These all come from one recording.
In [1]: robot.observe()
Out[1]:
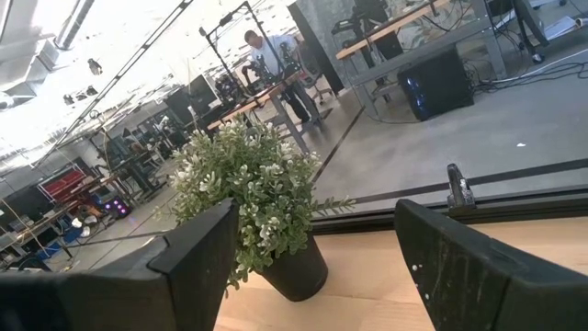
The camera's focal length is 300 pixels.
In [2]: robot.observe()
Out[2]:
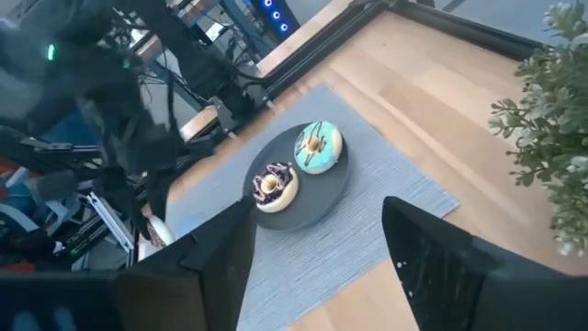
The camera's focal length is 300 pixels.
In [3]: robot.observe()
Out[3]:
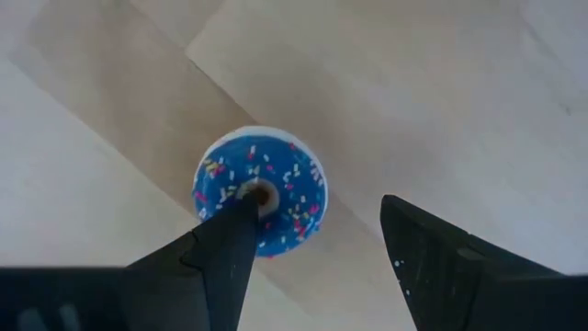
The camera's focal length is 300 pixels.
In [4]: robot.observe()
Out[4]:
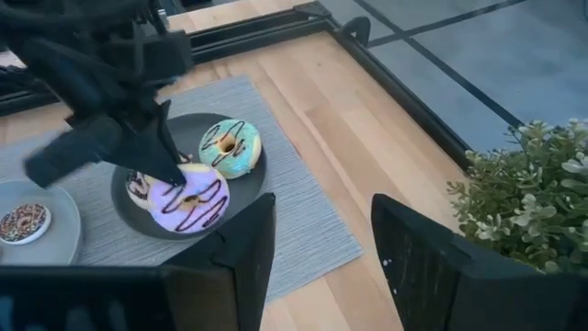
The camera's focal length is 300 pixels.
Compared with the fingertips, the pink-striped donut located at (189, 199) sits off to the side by 12cm to the left.
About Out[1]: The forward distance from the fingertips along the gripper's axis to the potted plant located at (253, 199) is 15cm.
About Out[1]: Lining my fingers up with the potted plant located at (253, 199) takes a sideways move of 5cm to the left.
